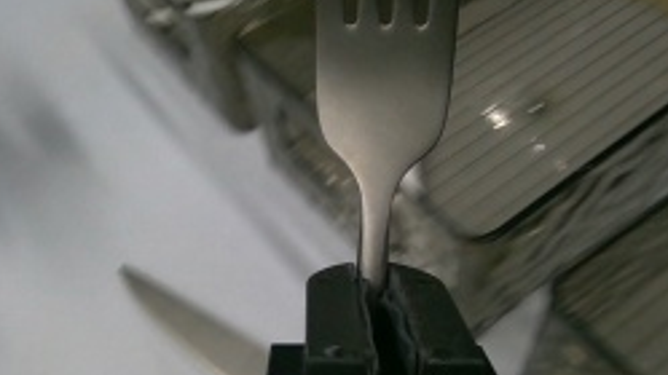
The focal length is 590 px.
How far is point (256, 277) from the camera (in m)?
0.275
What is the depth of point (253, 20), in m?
0.275
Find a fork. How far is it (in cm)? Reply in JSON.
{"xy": [384, 60], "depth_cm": 8.3}
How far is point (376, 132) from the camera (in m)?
0.085
